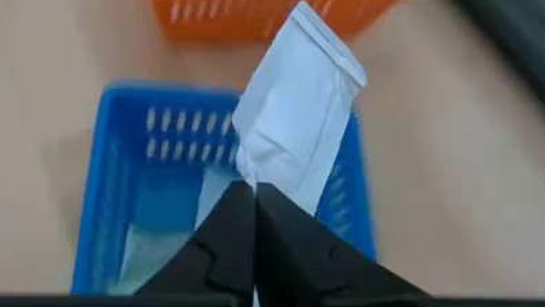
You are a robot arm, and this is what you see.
Which of the point at (444,134) or the point at (245,4) is the shorter distance from the camera? Format: JSON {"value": "point at (245,4)"}
Along the viewing direction, how far away is the point at (370,51) in centimeters? Format: JSON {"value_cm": 29.0}
The point at (504,266) — depth in centimeters? Format: JSON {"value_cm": 25.7}
Need depth of the point at (347,128) from the camera. In centimeters, please. Format: JSON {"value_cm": 20.0}
